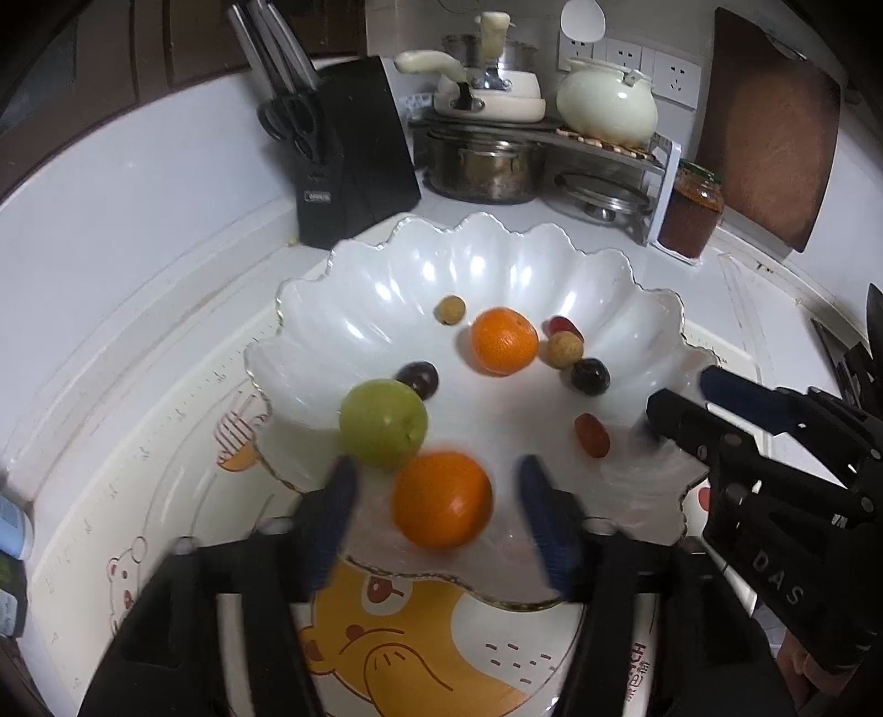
(1) In this image, is the green apple narrower than 3cm?
Solution: nope
(2) Using depth, how far is the blurred dark fruit seen at (592, 436) from the white scalloped bowl seen at (387, 287)? Answer in a sentence.
Solution: The distance of the blurred dark fruit from the white scalloped bowl is about 18.5cm.
(3) What's the camera's distance to the blurred dark fruit? Answer in a sentence.
Solution: From where the picture was taken, the blurred dark fruit is about 18.9cm away.
(4) Tell me: the black knife block or the green apple, which is nearer the camera? Answer in a sentence.
Solution: From the camera's viewpoint, the closer of the black knife block and the green apple is the green apple.
